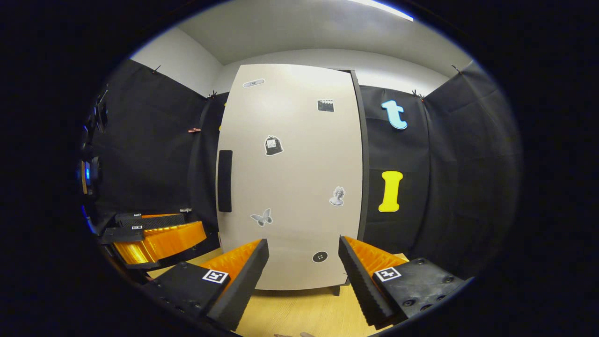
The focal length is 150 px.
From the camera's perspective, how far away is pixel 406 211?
2.716ft

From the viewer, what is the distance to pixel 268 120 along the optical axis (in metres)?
0.363

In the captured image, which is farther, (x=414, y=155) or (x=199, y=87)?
(x=199, y=87)

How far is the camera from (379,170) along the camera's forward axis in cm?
88.1

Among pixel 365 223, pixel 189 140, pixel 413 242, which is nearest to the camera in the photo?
pixel 365 223

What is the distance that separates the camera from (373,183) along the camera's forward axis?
0.887 metres

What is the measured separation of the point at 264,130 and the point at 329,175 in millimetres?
209

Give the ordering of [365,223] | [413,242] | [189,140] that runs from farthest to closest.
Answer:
1. [189,140]
2. [413,242]
3. [365,223]

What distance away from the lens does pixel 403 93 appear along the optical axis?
0.866 meters

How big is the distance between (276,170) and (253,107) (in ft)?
0.686

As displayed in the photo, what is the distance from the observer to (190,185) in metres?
0.969

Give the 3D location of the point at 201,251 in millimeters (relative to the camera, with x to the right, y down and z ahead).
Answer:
(-801, 727, 856)

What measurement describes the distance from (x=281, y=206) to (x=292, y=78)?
418 mm

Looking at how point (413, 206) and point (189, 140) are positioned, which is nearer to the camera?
point (413, 206)

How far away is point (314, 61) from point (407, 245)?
6.660 feet

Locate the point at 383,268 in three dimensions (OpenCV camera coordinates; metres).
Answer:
(0.057, 0.075, 0.070)

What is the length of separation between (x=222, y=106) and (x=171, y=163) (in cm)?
67.6

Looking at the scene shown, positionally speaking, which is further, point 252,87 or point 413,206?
point 413,206

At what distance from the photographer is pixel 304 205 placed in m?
0.354

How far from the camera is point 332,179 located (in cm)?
35.5

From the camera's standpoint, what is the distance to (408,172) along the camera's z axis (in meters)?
0.841

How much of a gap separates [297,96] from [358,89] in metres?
0.183

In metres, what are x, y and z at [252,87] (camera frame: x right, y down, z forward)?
(-0.142, -0.289, 0.364)
